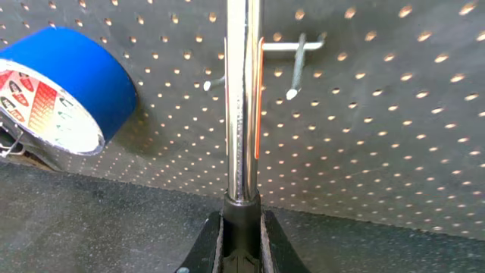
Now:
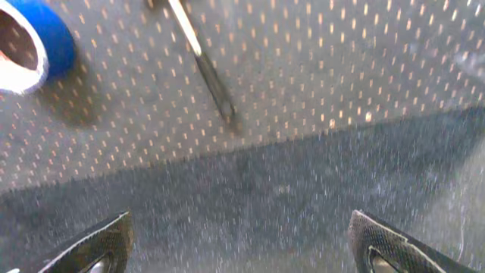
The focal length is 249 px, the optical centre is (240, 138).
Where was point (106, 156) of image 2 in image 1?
[163, 178]
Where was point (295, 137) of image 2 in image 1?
[381, 223]
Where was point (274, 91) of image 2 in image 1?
[376, 187]
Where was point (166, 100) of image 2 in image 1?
hidden
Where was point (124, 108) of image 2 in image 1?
[187, 153]
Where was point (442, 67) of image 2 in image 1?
out of view
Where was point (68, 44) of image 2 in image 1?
[130, 98]
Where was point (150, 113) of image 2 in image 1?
[215, 164]
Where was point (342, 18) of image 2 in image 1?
out of view
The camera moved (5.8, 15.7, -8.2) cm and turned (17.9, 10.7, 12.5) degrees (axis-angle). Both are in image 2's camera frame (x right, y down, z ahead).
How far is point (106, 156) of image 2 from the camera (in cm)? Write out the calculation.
In image 1: (163, 178)
Lens distortion: small
Corrected for the turn = (163, 178) rotated by (-17.9, -10.7, -12.5) degrees = (117, 298)
Disparity in y = 298 - 156 = 142 px
Pixels from centre = 298 - 138 = 160 px
Depth = (focal length · move down - pixels from centre · move ahead) / disparity = (249 · 15.7 - 160 · (-8.2)) / 142 = (3909.3 - (-1312)) / 142 = 5221.3 / 142 = 36.8 cm
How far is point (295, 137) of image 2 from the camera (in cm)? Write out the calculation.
In image 1: (381, 223)
Lens distortion: small
Corrected for the turn = (381, 223) rotated by (-17.9, -10.7, -12.5) degrees = (364, 277)
Disparity in y = 277 - 137 = 140 px
Pixels from centre = 277 - 138 = 139 px
Depth = (focal length · move down - pixels from centre · move ahead) / disparity = (249 · 15.7 - 139 · (-8.2)) / 140 = (3909.3 - (-1139.8)) / 140 = 5049.1 / 140 = 36.1 cm
